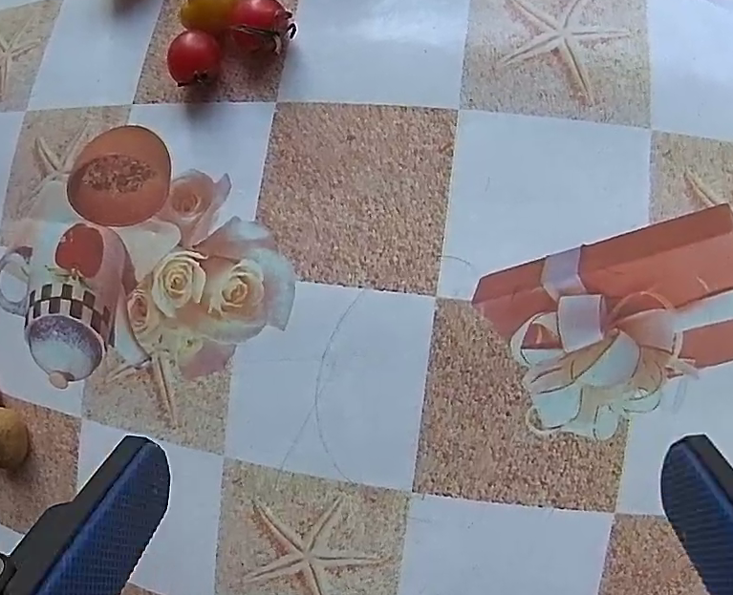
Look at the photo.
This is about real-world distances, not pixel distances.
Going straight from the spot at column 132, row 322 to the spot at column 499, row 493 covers 14.4 centimetres.
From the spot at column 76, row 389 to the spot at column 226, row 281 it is 8.1 centimetres.
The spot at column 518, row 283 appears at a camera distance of 18.2 centimetres.
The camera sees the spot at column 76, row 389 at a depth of 21.4 centimetres.
